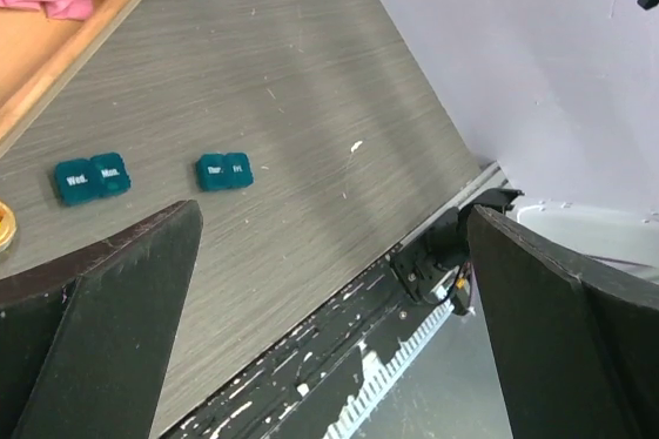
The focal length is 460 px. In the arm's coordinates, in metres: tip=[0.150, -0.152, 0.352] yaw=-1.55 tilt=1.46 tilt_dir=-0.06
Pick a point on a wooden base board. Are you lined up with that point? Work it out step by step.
Wooden base board: at (22, 56)
Spot straight below the gripper: (93, 349)
Error right in the picture ≈ -0.133 m
Error up in the picture ≈ 0.248 m
Picture right, in the arm's axes = (cos(yaw), sin(yaw)) = (cos(-1.55), sin(-1.55)) = (0.021, -1.000)
Picture up, in the arm's axes = (-sin(yaw), cos(yaw)) = (1.000, 0.021)
Move = error right · picture right + error up · picture up = -0.133 · (0.021, -1.000) + 0.248 · (1.000, 0.021) = (0.245, 0.138) m
Target = tip + move = (0.150, -0.152) + (0.245, 0.138) = (0.395, -0.014) m
Length of the move = √(0.245² + 0.138²) = 0.281 m
Lined up (within 0.02 m)? 0.281 ≥ 0.02, so no
